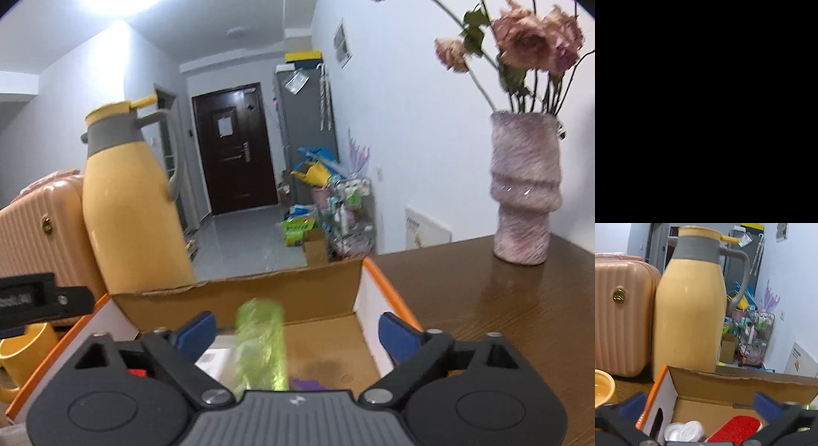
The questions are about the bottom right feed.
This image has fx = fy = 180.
### Which sits further from the lens, the tall yellow thermos jug at (688, 314) or the red-faced brush at (734, 428)?
tall yellow thermos jug

### Can you tell me which is farther away, the spot at pixel (673, 288) or the spot at pixel (637, 228)?
spot at pixel (637, 228)

### Is the open cardboard box at (744, 388) in front of the spot at pixel (759, 250), as seen from the camera?
yes

### From this vantage point, how far off is the spot at pixel (637, 412) (inches)?
4.5

### I need to know: is the spot at pixel (749, 312) over 40 inches from the camera?
yes

